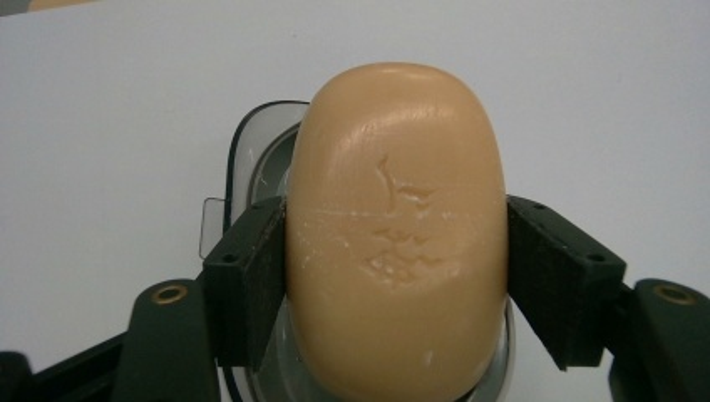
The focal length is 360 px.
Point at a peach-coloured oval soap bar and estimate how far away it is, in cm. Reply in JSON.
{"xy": [397, 223], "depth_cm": 8.5}
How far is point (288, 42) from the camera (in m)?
0.245
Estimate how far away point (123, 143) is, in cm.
20.6
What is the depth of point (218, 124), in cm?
21.2
